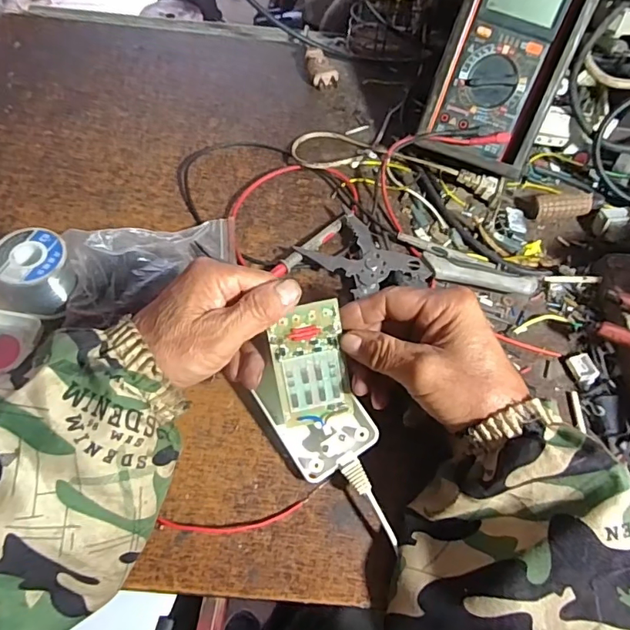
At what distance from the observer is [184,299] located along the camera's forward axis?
0.963 ft

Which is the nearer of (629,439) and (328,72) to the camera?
(629,439)

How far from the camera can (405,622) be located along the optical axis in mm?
282

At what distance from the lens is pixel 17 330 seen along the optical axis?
0.373 meters

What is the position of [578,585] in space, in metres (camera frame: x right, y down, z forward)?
(0.136, 0.140, 0.245)

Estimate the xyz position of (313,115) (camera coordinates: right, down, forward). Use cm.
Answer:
(-0.2, -21.4, 54.3)

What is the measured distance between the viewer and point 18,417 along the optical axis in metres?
0.250

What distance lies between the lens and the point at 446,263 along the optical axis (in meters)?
0.420

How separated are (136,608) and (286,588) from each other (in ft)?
0.465

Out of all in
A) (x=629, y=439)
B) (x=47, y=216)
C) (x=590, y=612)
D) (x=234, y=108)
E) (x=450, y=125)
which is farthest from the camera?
(x=234, y=108)

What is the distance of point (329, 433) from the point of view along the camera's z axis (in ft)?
1.109

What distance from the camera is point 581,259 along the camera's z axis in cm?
46.2

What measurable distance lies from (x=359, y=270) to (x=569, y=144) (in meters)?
0.289

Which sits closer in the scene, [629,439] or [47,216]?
[629,439]

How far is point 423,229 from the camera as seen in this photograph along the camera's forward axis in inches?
18.39

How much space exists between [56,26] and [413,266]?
1.707 feet

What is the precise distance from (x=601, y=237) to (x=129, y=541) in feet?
1.560

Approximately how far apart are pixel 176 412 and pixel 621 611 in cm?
26.2

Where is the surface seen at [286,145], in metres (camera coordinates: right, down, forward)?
(-0.030, -0.175, 0.518)

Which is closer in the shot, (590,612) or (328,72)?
(590,612)

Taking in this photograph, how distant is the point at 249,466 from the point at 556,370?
0.260 meters

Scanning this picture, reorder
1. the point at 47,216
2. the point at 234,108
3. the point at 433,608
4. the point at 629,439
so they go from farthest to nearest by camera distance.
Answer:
the point at 234,108
the point at 47,216
the point at 629,439
the point at 433,608

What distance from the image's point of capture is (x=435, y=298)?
30.6 centimetres
